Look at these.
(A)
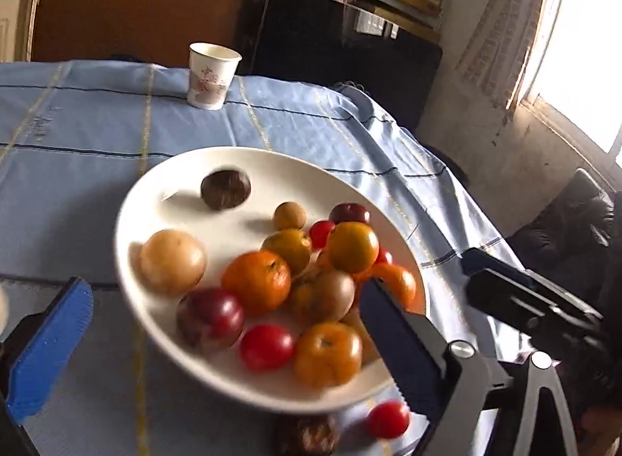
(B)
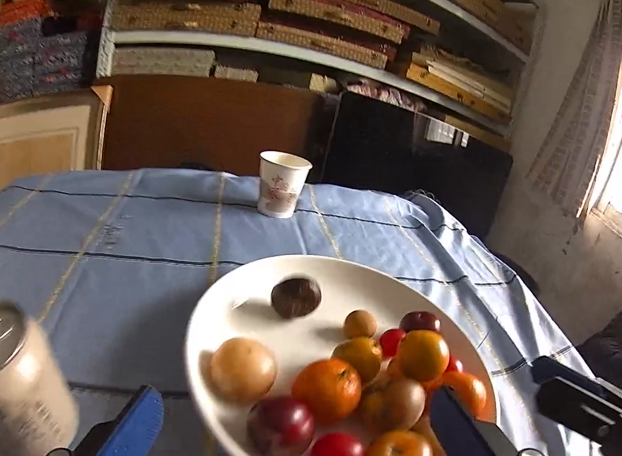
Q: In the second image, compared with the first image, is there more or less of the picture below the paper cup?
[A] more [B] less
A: B
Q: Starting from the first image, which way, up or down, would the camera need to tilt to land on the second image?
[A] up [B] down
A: A
